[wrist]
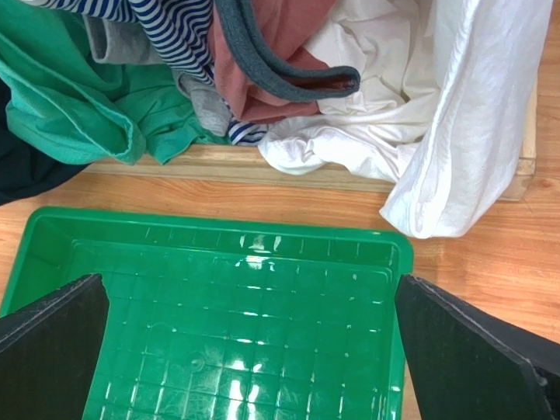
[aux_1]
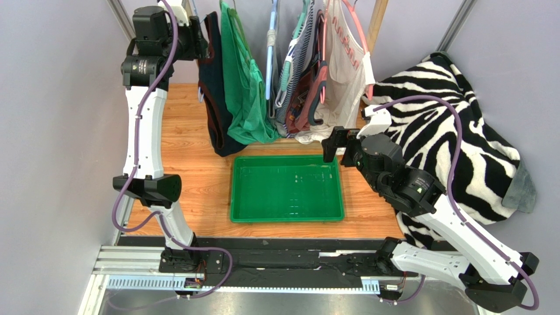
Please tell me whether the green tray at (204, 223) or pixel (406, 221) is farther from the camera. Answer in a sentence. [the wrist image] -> Checking the green tray at (204, 223) against pixel (406, 221), the farther from the camera turns out to be the green tray at (204, 223).
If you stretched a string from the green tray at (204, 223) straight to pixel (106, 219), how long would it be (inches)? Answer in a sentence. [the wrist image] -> The real-world distance between the green tray at (204, 223) and pixel (106, 219) is approximately 4.0 inches.
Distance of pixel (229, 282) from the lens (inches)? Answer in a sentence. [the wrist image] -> Pixel (229, 282) is at a depth of 19.0 inches.
